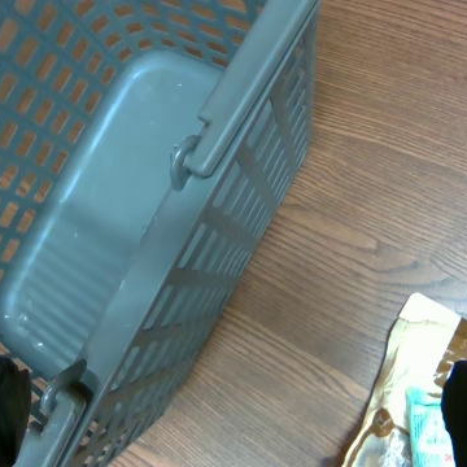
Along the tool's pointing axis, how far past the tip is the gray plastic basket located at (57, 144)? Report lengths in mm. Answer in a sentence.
Moving straight along its axis, the tool tip reaches the level of the gray plastic basket located at (57, 144) after 362 mm.
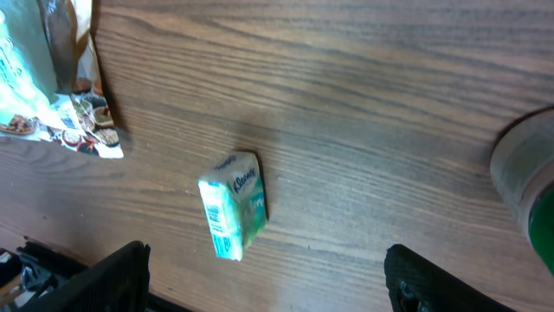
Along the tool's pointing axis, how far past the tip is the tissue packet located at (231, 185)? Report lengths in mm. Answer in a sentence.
Moving straight along its axis, the tool tip reaches the level of the tissue packet located at (231, 185) after 101 mm.
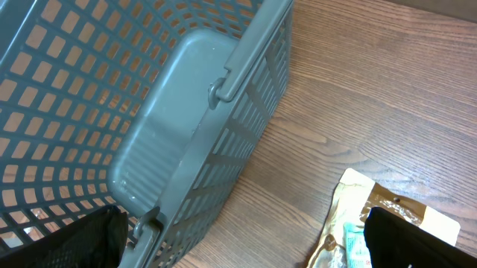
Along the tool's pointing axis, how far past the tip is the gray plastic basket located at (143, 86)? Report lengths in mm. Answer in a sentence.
Moving straight along its axis, the tool tip reaches the level of the gray plastic basket located at (143, 86) after 364 mm.
